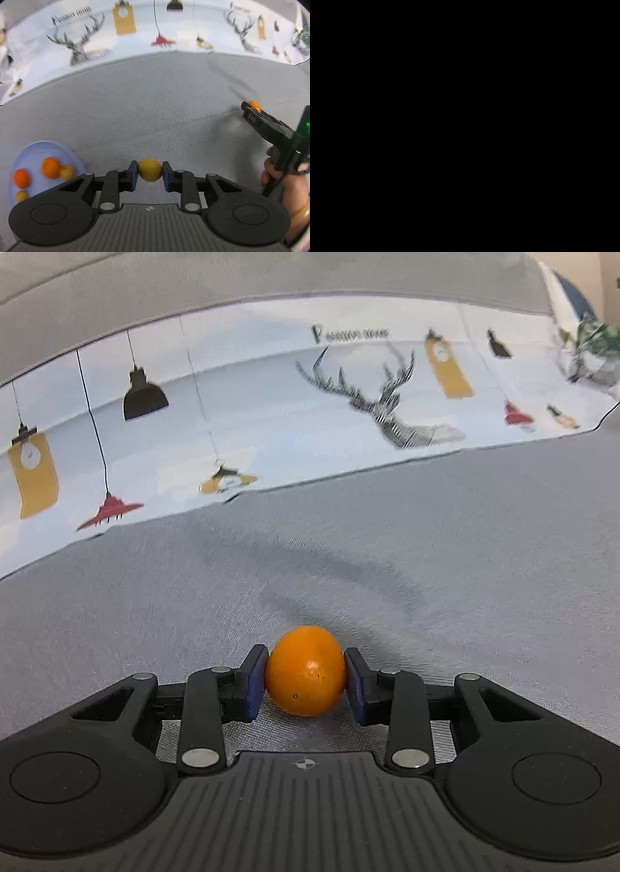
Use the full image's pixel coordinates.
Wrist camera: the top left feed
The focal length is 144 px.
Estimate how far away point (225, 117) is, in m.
0.27
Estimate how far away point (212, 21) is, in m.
0.38
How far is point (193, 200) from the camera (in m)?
0.07
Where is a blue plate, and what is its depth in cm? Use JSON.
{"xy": [29, 153], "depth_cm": 19.8}
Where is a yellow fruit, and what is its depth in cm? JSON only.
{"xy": [149, 169], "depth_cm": 12.8}
